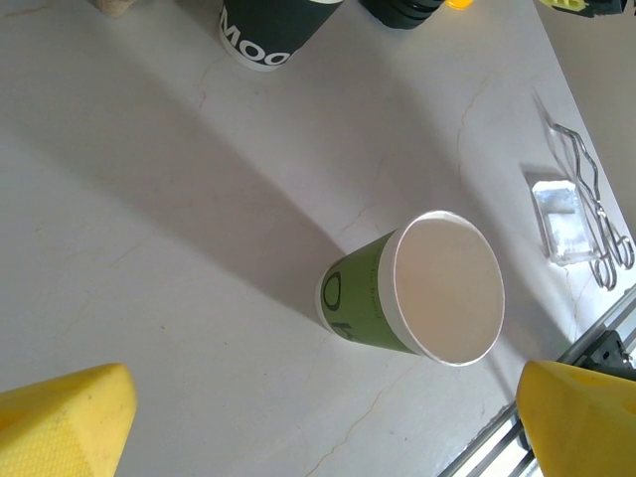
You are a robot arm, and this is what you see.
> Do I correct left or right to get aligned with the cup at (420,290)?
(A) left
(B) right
(B)
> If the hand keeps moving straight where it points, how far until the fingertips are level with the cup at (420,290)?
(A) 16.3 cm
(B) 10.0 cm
(A)
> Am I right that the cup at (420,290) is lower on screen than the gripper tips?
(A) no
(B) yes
(A)
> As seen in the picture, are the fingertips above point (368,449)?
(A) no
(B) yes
(B)
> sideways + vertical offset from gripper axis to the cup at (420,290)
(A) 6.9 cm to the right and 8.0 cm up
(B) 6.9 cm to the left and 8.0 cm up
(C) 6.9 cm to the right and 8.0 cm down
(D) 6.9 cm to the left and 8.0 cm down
(C)
